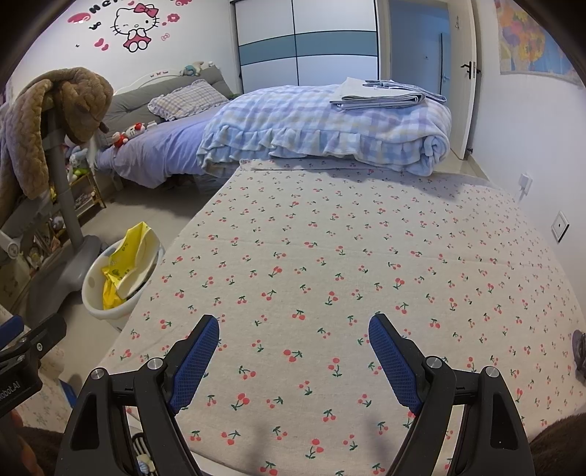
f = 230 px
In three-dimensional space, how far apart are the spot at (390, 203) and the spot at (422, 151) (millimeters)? 153 mm
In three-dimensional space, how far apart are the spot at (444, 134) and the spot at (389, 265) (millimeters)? 318 mm
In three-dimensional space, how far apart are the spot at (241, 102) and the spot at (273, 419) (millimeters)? 718 mm
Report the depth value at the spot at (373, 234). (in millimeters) 318 mm
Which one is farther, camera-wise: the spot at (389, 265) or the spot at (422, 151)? The spot at (422, 151)
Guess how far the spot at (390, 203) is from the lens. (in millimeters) 378 mm
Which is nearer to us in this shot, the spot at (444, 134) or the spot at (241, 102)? The spot at (444, 134)
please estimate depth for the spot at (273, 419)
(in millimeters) 154 mm
